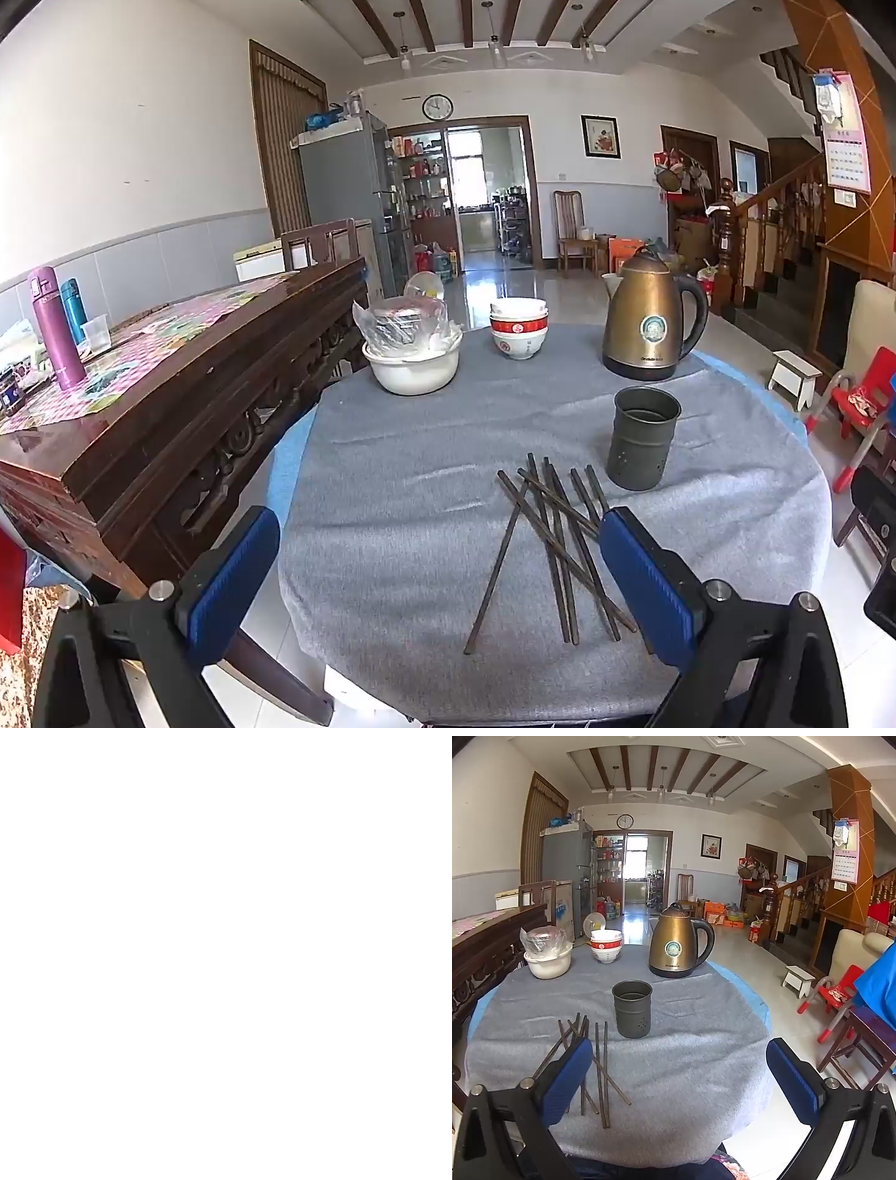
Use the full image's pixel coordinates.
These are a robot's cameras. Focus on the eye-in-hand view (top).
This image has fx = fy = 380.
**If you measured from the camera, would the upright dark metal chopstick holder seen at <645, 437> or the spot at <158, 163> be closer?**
the upright dark metal chopstick holder seen at <645, 437>

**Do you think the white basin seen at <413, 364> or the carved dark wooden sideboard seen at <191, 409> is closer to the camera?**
the carved dark wooden sideboard

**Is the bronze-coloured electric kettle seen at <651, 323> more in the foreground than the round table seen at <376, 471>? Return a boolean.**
false

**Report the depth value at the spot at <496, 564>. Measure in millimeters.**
323 millimeters

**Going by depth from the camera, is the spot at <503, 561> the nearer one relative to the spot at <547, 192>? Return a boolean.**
true

